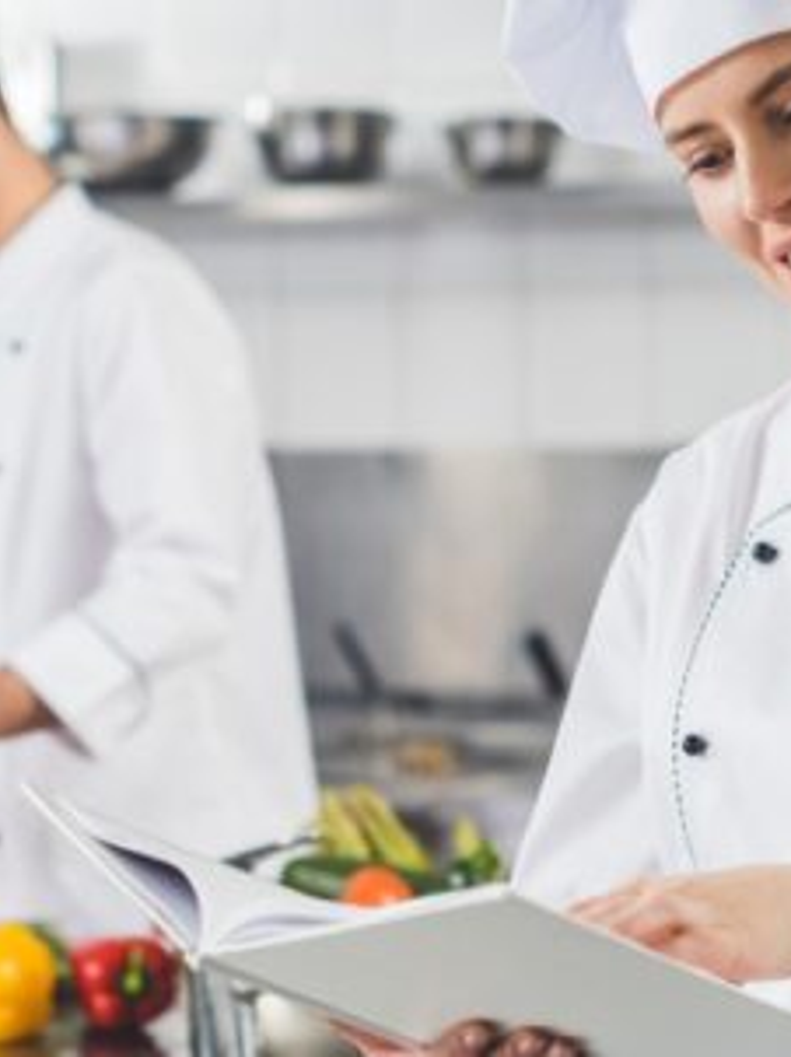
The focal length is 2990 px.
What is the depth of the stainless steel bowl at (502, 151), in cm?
485.5
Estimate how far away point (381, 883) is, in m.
2.443
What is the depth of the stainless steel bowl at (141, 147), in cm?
500.4
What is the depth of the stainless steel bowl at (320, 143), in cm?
494.5
